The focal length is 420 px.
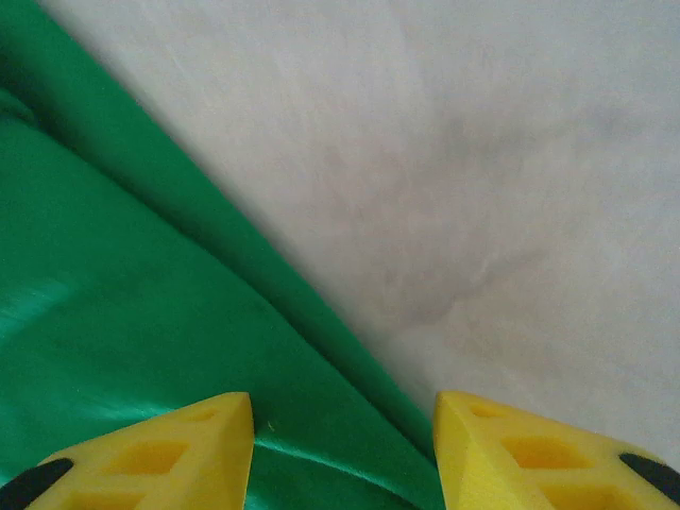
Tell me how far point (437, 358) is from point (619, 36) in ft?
0.27

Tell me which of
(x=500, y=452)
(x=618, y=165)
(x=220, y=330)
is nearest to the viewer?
(x=500, y=452)

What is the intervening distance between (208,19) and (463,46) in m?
0.06

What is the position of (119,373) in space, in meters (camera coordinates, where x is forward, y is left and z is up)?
(0.116, 0.060, -0.033)

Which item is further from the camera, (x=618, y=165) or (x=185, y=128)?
(x=185, y=128)

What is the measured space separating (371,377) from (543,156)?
68 millimetres

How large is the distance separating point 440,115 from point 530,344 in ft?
0.20

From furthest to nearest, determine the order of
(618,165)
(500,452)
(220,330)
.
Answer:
(220,330), (618,165), (500,452)

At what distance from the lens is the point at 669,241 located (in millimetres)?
89

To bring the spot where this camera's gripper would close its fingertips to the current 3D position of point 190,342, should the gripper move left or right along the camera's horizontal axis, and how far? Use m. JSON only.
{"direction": "left", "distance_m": 0.040}

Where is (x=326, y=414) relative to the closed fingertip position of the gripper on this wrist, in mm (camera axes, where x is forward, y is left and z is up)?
(12, 4, -5)

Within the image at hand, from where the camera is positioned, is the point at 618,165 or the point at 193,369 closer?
the point at 618,165

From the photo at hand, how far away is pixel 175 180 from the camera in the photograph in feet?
0.37

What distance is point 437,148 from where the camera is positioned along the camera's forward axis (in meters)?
0.10

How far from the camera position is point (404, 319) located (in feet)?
0.36

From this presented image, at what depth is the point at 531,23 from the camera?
0.09 meters

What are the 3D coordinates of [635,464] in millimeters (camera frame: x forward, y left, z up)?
(60, -44, -30)

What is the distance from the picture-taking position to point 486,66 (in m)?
0.09

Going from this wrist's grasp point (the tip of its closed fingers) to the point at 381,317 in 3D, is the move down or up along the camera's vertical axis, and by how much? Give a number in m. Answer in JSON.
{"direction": "up", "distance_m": 0.019}

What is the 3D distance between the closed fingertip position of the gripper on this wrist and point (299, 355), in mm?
20

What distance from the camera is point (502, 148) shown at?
9.4 centimetres

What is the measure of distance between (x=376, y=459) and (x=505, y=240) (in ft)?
0.21

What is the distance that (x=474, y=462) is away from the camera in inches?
2.65

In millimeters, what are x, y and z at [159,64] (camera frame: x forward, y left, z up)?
(112, 47, 52)

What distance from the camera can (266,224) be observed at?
115mm

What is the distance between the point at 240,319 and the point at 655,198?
99mm
